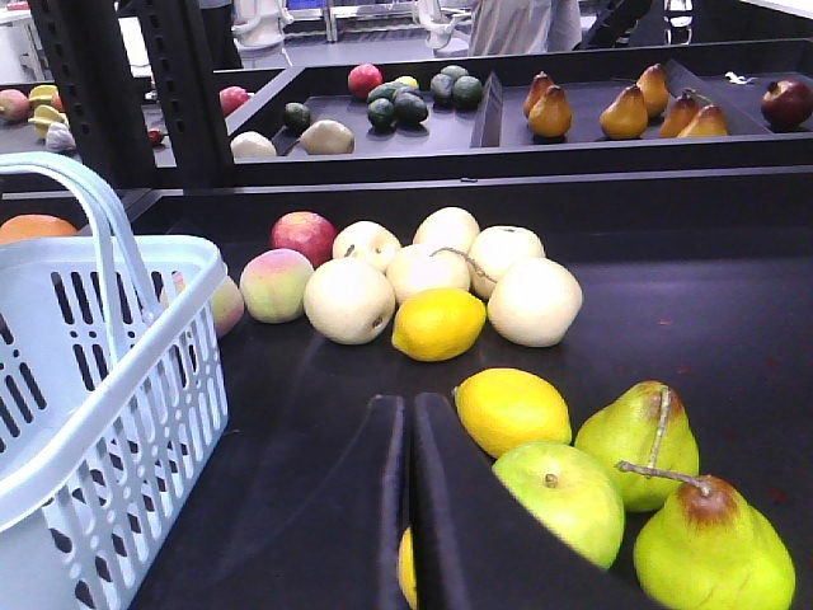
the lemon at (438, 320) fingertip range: 43 centimetres
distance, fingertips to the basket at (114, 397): 25 centimetres
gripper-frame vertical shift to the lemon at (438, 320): 16 centimetres down
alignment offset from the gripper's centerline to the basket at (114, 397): 14 centimetres left / 10 centimetres down
